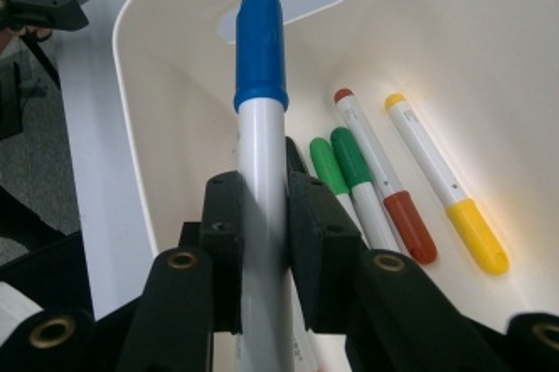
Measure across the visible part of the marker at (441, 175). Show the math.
Actual size ≈ 13.3 cm
Edges: (392, 94), (500, 273)
Apparent size = √((500 - 392)² + (273 - 94)²) = 209 px
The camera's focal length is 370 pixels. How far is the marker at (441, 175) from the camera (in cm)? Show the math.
Depth = focal length · actual size / apparent size = 370 · 13.3 / 209 = 23.5 cm
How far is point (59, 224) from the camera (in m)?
1.094
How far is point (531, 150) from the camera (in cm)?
19.0
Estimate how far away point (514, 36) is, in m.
0.174
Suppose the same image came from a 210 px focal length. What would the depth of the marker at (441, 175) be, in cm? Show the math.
Depth = focal length · actual size / apparent size = 210 · 13.3 / 209 = 13.4 cm
